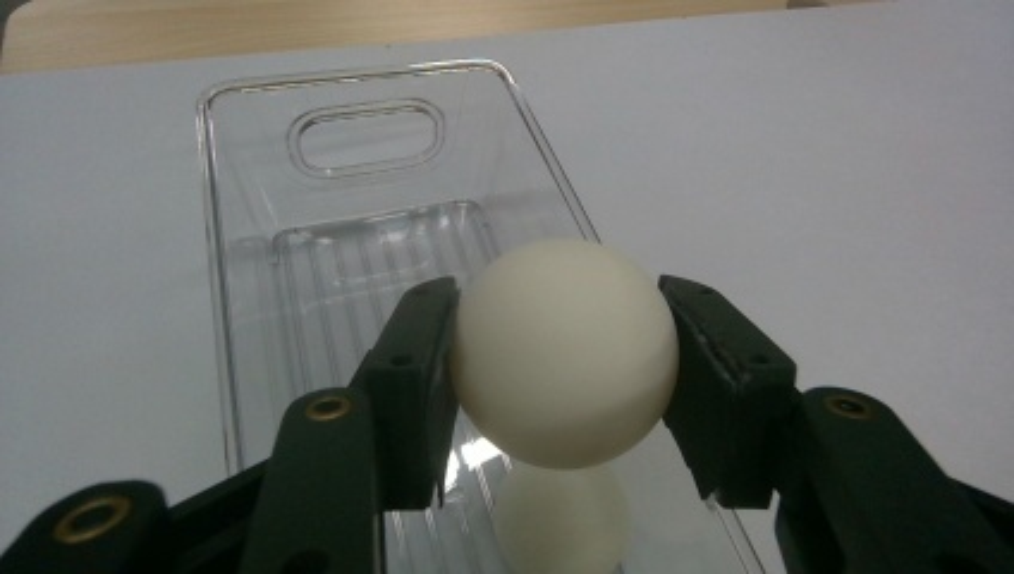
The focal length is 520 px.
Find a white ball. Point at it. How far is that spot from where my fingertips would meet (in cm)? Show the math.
Where the fingertips would meet: at (551, 321), depth ≈ 11.4 cm
White ball: at (551, 496), depth ≈ 17.3 cm
Forward = object depth - fingertip depth = 17.3 - 11.4 = 5.9 cm
Right of the fingertips ≈ 0.5 cm
Down from the fingertips ≈ 6.2 cm
Straight-line distance = sqrt(forward^2 + right^2 + down^2) = sqrt(5.9^2 + 0.5^2 + 6.2^2) = 8.6 cm
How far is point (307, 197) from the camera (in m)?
0.21
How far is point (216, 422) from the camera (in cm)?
18.0
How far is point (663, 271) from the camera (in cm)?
23.7
